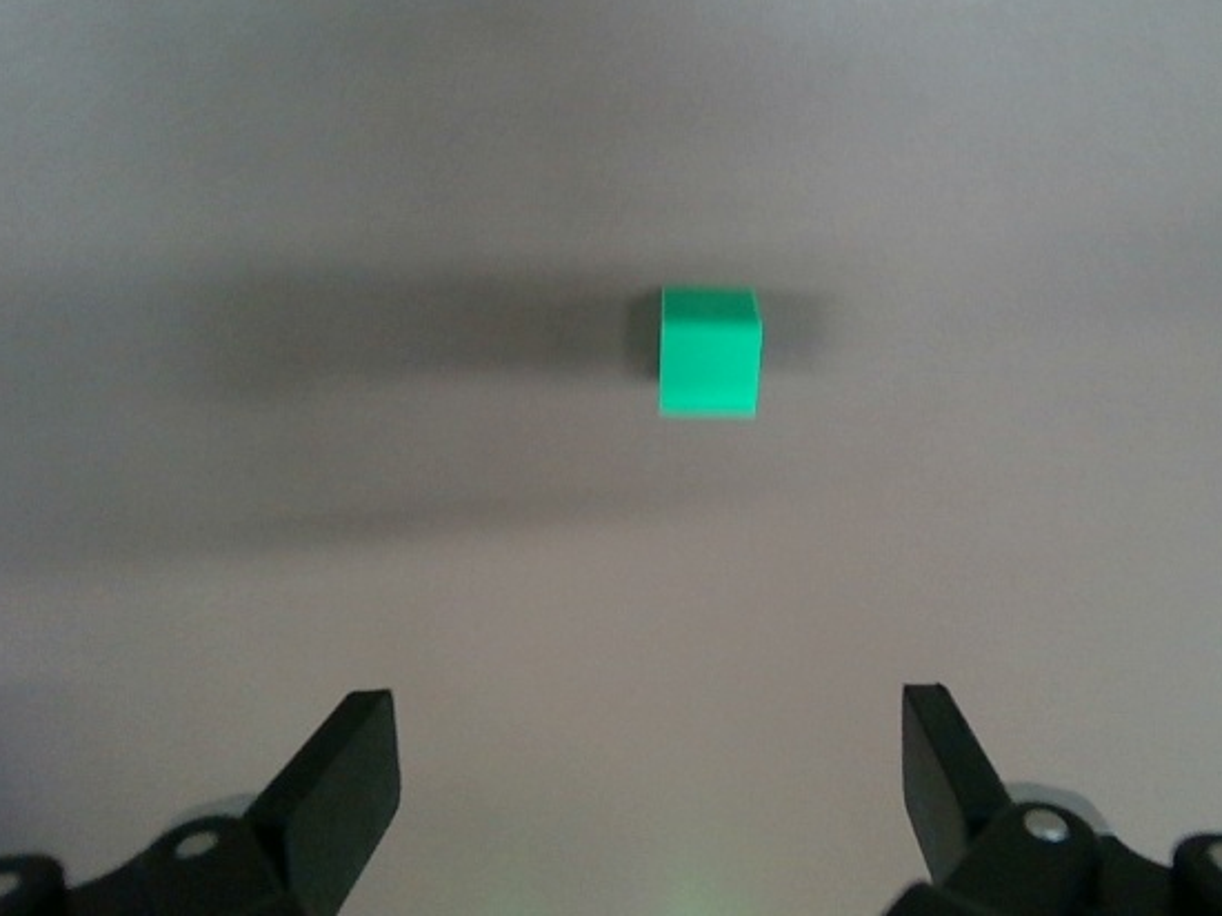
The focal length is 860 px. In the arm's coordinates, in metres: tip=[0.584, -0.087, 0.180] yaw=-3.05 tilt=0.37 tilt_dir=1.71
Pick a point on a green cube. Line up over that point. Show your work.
Green cube: at (709, 376)
Where the gripper would land: (662, 351)
Error right in the image ≈ 0.017 m
Error up in the image ≈ -0.011 m
Image right, in the arm's axes = (cos(yaw), sin(yaw)) = (cos(-3.05), sin(-3.05)) = (-0.996, -0.091)
Image up, in the arm's axes = (-sin(yaw), cos(yaw)) = (0.091, -0.996)
Move = error right · image right + error up · image up = 0.017 · (-0.996, -0.091) + (-0.011) · (0.091, -0.996) = (-0.018, 0.009) m
Goal = tip + move = (0.584, -0.087) + (-0.018, 0.009) = (0.566, -0.078) m
Distance to move = √((-0.018)² + 0.009²) = 0.02012 m
Lined up before moving (within 0.02 m)? 0.02012 ≥ 0.02, so no
